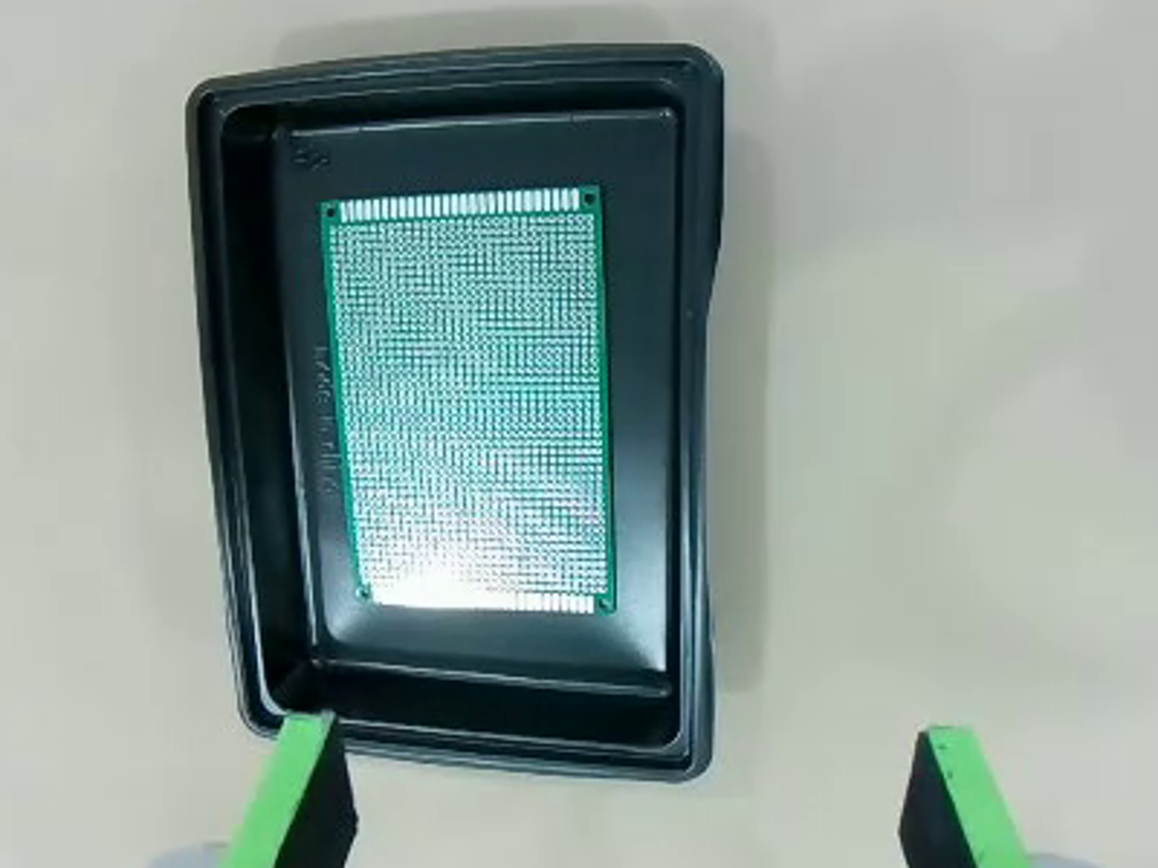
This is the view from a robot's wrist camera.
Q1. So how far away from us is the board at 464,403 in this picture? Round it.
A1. approximately 11 in

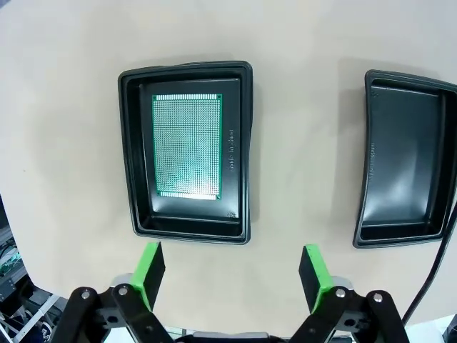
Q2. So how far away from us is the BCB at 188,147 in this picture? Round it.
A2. approximately 11 in

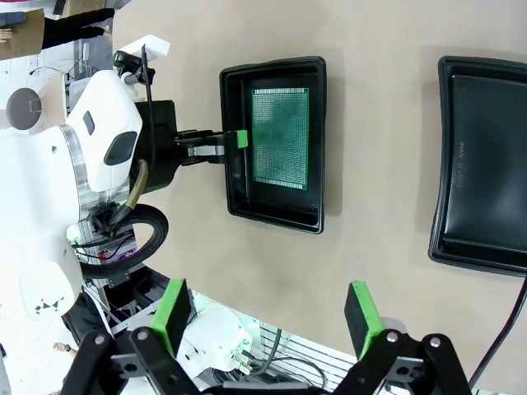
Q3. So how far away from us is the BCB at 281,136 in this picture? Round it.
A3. approximately 14 in

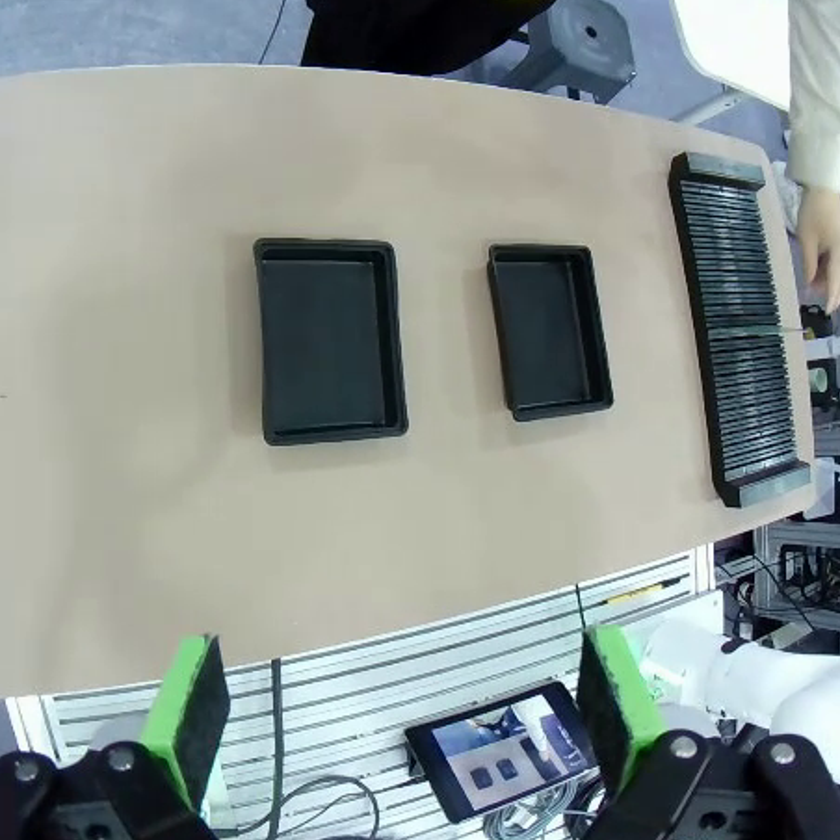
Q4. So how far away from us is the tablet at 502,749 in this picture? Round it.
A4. approximately 31 in

